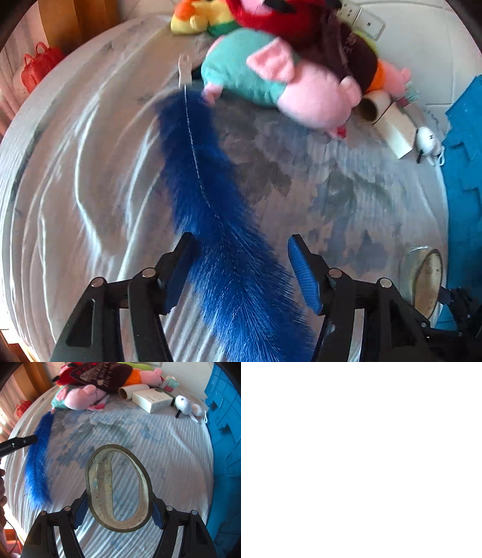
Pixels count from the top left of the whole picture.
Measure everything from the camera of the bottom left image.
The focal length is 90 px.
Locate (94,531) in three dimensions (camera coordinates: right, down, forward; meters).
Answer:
(-0.040, 0.110, 0.123)

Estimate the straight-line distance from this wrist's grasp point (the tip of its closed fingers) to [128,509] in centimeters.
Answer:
3.7

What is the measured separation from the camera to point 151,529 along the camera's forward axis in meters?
0.121

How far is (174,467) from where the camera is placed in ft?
0.508

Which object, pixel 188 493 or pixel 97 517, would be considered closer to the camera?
pixel 97 517

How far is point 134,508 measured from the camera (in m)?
0.136

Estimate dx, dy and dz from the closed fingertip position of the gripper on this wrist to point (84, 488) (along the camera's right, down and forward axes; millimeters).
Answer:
(-60, 4, 20)

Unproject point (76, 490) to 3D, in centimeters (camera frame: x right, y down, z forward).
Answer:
(-7.4, 4.5, 14.8)

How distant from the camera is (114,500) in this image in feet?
0.464

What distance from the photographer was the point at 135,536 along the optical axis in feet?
0.386

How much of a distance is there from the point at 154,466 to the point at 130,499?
0.231 feet

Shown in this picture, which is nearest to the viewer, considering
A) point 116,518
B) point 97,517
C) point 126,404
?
point 97,517

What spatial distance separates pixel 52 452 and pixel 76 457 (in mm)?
79

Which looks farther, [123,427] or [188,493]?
[123,427]

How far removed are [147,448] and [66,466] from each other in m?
0.164

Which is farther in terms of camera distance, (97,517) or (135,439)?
(135,439)

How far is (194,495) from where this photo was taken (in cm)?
13.6

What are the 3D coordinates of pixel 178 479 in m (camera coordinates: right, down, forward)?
(0.111, 0.027, 0.147)

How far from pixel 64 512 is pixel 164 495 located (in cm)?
14.8

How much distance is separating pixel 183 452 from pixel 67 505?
257 millimetres

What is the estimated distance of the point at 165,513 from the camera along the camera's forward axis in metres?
0.067

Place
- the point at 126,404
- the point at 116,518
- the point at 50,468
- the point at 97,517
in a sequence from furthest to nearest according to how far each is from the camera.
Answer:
the point at 126,404, the point at 50,468, the point at 116,518, the point at 97,517

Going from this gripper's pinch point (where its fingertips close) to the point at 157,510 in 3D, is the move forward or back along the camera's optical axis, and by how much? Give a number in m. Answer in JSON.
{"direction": "back", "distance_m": 0.056}

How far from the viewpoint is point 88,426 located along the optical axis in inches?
7.89

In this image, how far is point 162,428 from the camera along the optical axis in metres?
0.189

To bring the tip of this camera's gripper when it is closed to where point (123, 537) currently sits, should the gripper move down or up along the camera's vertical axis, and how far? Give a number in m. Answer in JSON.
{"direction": "down", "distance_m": 0.081}

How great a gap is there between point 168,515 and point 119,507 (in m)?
0.088
